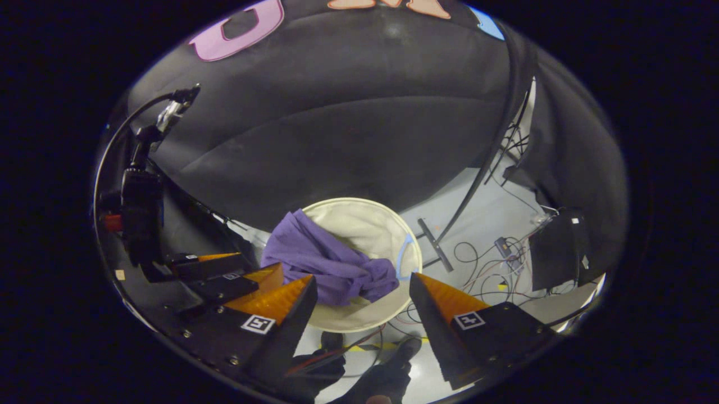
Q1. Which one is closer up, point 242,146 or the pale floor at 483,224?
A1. point 242,146

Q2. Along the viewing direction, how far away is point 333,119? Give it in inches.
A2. 17.2

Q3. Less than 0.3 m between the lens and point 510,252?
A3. no

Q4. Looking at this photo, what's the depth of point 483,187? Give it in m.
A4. 1.052

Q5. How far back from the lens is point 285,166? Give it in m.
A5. 0.524

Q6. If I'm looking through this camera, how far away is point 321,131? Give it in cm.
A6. 45.9

